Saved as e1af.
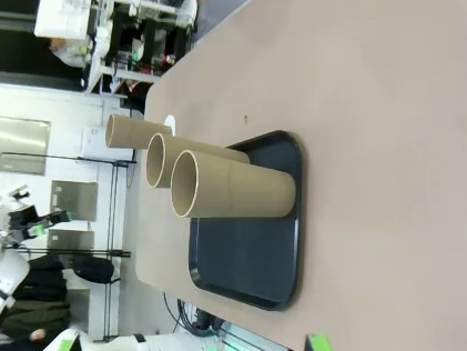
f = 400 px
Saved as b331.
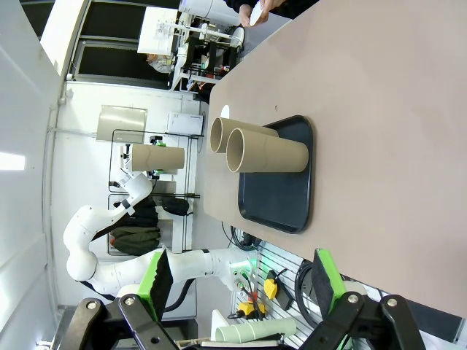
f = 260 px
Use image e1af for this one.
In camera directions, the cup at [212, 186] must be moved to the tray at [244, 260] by 66 millimetres right, 100 millimetres down and 179 millimetres forward.
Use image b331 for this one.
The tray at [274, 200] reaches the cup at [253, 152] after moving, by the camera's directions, 66 millimetres left, 98 millimetres up and 180 millimetres back.
